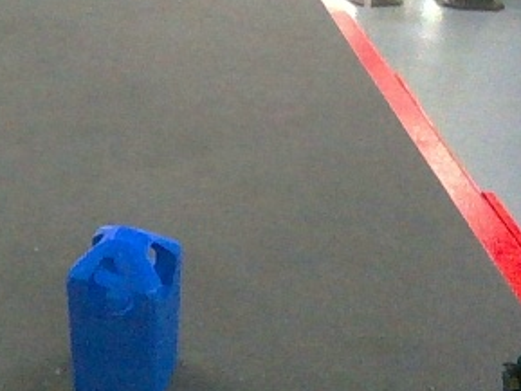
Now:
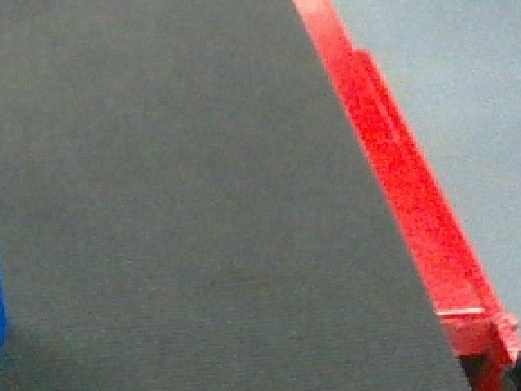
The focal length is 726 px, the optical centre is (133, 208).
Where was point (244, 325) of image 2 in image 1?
[386, 379]
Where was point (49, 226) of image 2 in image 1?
[212, 294]
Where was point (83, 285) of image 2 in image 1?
[241, 337]
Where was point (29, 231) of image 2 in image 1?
[195, 297]
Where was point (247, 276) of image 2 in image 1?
[388, 344]
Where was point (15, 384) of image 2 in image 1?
out of view
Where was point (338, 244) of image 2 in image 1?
[473, 327]
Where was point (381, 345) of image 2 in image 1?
out of view
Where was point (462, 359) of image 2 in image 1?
out of view
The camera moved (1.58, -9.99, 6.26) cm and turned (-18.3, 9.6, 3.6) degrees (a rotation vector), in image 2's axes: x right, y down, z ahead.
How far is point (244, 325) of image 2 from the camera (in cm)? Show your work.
In image 1: (386, 379)
Lens distortion: small
With the camera's turn undone = (386, 379) rotated by (18.3, -9.6, -3.6) degrees = (254, 130)
Disparity in y = 130 - 325 = -195 px
Pixels from centre = 130 - 208 = -78 px
Depth = (focal length * move down - pixels from centre * move ahead) / disparity = (726 * (-9.99) - (-78) * 6.26) / (-195) = (-7252.74 - (-488.28)) / (-195) = -6764.46 / (-195) = 34.7 cm
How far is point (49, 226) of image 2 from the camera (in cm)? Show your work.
In image 1: (212, 294)
Lens distortion: small
With the camera's turn undone = (212, 294) rotated by (18.3, -9.6, -3.6) degrees = (87, 58)
Disparity in y = 58 - 226 = -168 px
Pixels from centre = 58 - 208 = -150 px
Depth = (focal length * move down - pixels from centre * move ahead) / disparity = (726 * (-9.99) - (-150) * 6.26) / (-168) = (-7252.74 - (-939)) / (-168) = -6313.74 / (-168) = 37.6 cm
